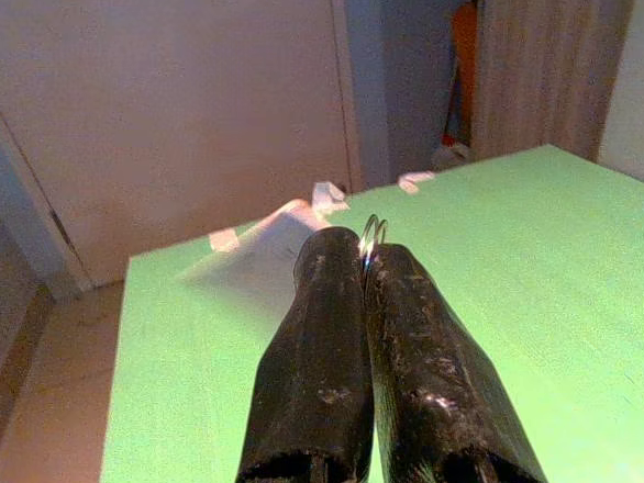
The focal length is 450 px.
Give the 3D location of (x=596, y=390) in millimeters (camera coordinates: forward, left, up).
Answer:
(314, -192, -104)

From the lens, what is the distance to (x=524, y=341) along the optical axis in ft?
1.175

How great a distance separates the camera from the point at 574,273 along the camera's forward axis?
416 millimetres

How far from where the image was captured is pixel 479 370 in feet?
0.201

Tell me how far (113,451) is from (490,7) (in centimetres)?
98.9

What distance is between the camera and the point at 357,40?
1.169 m

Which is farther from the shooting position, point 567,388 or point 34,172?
point 34,172

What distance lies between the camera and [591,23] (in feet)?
2.261

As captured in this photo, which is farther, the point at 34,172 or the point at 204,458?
the point at 34,172

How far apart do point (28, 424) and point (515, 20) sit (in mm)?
1309

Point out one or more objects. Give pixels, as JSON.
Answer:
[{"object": "silver key ring", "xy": [369, 235]}, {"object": "pale flat tag", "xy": [267, 232]}]

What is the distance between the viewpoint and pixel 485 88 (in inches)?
38.95

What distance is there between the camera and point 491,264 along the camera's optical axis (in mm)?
444

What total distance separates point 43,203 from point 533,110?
1.197 meters

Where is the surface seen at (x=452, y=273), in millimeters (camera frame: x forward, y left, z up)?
(440, -128, -32)

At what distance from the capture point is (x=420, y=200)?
56.5 centimetres

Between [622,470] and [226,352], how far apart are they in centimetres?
29.2

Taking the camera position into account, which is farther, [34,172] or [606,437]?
[34,172]
